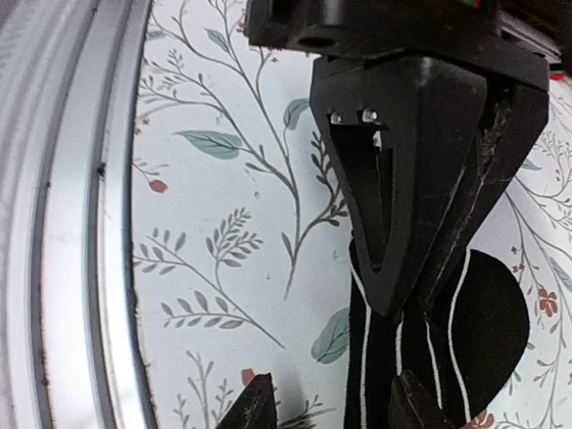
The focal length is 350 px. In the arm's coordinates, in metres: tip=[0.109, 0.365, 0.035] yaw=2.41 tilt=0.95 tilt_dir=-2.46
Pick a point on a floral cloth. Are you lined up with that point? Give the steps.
Floral cloth: at (241, 232)
Where the gripper would land if lowered vertically: (318, 387)
Error right in the picture ≈ -0.031 m
Error up in the picture ≈ 0.058 m
Picture right, in the arm's axes = (cos(yaw), sin(yaw)) = (cos(2.41), sin(2.41)) = (-0.744, 0.668)
Picture up, in the arm's axes = (-sin(yaw), cos(yaw)) = (-0.668, -0.744)
Move = error right × picture right + error up × picture up = -0.031 × (-0.744, 0.668) + 0.058 × (-0.668, -0.744) = (-0.016, -0.064) m
New position = tip + move = (0.109, 0.365) + (-0.016, -0.064) = (0.093, 0.301) m
Length of the move = √((-0.016)² + (-0.064)²) = 0.066 m
Lined up (within 0.02 m)? 0.066 ≥ 0.02, so no
